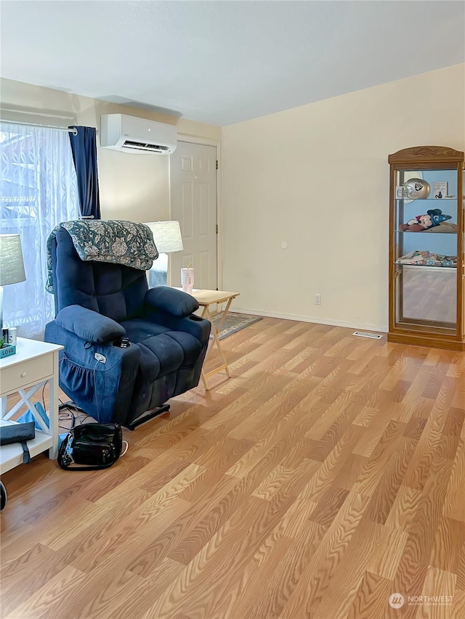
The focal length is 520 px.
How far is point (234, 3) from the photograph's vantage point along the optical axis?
299 cm

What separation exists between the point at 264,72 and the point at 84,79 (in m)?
1.46

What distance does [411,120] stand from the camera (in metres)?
4.91

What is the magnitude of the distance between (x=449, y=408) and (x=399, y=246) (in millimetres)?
2009

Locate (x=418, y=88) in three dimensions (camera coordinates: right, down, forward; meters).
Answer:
(1.73, -2.07, 4.82)

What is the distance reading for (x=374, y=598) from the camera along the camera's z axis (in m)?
1.77

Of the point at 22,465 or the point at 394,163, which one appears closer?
the point at 22,465

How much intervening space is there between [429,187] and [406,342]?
1453 mm

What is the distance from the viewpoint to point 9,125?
3.57 m

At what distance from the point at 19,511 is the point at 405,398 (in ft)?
8.27

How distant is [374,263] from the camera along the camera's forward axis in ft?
17.4

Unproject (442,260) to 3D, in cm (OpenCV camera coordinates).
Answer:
(193, -45, 474)

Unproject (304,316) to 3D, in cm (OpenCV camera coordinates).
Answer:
(82, 8, 584)

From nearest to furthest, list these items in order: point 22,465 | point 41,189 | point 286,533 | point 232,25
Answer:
point 286,533, point 22,465, point 232,25, point 41,189

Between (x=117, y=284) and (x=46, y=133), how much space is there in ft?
4.28

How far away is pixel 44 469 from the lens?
2592 mm

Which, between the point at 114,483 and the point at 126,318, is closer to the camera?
the point at 114,483

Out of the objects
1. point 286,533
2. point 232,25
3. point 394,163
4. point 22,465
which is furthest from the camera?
point 394,163

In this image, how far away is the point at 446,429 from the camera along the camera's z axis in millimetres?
3090

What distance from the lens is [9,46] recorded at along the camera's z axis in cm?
311

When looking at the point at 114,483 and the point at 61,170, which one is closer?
the point at 114,483

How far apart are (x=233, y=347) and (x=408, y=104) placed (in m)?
2.84

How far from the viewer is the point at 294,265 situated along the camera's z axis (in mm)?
5812
